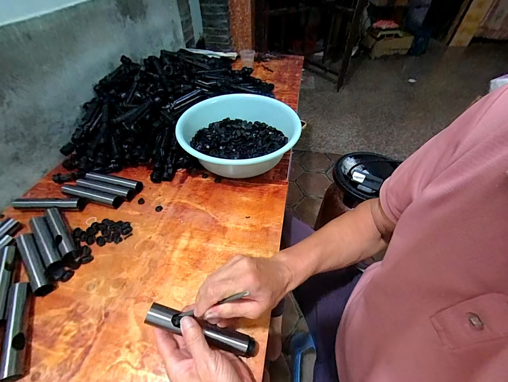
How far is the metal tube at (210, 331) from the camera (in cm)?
31.8
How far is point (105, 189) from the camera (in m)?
0.523
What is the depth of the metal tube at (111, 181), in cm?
55.3
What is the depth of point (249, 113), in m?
0.553
